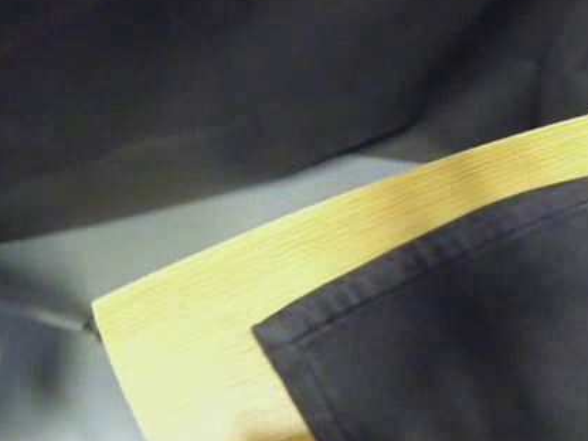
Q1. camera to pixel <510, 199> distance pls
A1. It's about 22.2 centimetres away.

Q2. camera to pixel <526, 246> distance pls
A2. It's about 20.9 centimetres away.

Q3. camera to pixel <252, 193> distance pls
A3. It's about 111.9 centimetres away.

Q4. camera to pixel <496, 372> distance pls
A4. It's about 18.6 centimetres away.

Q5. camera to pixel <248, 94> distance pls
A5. It's about 74.0 centimetres away.

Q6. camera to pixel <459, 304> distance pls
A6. It's about 20.2 centimetres away.

